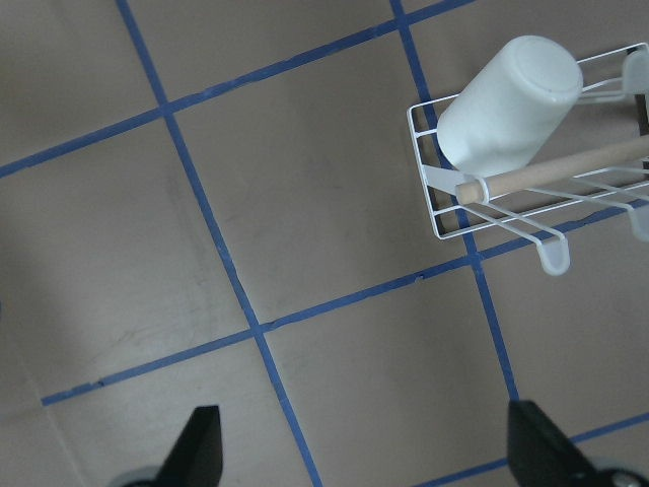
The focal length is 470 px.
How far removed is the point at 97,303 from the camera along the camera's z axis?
1.607 ft

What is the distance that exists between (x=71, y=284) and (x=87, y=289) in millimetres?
17

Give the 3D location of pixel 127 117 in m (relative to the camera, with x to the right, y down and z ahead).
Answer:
(-0.191, -0.121, 0.452)

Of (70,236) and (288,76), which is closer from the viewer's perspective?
(288,76)

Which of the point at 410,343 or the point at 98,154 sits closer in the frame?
the point at 98,154

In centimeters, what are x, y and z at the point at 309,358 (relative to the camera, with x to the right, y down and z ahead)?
(-1.8, 12.3, 50.4)

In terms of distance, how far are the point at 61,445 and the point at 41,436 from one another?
0.024m

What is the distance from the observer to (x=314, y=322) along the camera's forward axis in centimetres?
49.6

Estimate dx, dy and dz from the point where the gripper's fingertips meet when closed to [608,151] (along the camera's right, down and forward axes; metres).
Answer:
(0.163, -0.114, 0.130)

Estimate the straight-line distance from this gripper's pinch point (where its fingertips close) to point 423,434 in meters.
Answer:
0.406

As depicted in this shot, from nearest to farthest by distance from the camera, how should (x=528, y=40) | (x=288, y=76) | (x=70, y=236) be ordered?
(x=528, y=40) < (x=288, y=76) < (x=70, y=236)

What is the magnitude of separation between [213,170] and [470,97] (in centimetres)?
25.3

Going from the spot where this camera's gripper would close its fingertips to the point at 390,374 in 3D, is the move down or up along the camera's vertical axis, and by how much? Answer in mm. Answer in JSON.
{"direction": "down", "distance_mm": 84}

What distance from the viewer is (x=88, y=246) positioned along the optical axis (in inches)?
18.79

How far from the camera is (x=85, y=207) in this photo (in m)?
0.469

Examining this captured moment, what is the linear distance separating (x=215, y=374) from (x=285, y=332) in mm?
90

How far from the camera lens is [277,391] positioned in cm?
51.1

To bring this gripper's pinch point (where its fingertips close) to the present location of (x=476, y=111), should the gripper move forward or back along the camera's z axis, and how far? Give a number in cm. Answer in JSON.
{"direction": "forward", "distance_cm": 15.9}

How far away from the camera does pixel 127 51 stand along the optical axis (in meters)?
0.440

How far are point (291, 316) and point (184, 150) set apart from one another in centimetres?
19.8

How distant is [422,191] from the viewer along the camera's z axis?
468mm

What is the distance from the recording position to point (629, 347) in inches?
19.85

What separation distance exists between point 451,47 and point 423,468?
447 millimetres

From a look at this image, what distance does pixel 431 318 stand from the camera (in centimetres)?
49.5

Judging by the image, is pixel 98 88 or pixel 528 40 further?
pixel 98 88

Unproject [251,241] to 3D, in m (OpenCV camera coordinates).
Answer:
(-0.076, -0.002, 0.478)

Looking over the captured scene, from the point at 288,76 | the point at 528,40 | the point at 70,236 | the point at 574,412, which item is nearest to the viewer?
the point at 528,40
